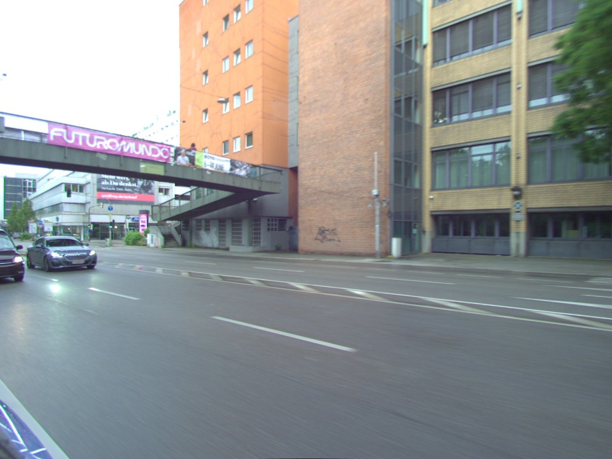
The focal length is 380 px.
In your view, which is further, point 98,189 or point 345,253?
point 98,189

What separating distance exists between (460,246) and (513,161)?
597cm

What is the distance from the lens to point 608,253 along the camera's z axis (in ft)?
64.4

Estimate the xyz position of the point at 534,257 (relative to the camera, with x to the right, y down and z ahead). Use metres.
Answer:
(13.15, 1.59, 21.78)

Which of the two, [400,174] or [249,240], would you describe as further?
[249,240]

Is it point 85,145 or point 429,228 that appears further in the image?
point 429,228

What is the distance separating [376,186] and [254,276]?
40.7ft

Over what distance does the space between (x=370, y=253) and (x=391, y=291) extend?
14550mm

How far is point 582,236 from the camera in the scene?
68.4ft

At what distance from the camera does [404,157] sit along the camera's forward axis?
960 inches

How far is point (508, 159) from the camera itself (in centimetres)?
2338

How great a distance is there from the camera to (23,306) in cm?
820

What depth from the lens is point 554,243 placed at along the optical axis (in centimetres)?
2126

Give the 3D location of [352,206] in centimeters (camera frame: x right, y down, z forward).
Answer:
(300, -142, 2468)

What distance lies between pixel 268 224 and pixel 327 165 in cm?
905

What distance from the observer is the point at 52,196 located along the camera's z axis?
78.6 metres

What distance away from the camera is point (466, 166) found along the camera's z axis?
25045 mm

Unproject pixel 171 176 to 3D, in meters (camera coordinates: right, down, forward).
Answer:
(-7.56, -2.89, 21.54)

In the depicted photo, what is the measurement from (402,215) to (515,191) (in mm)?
6514

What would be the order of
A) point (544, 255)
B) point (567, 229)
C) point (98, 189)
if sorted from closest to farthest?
1. point (544, 255)
2. point (567, 229)
3. point (98, 189)

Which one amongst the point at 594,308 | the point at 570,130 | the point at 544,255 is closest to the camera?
the point at 594,308

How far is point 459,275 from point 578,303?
6734 millimetres

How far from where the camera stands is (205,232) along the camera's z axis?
40.5m
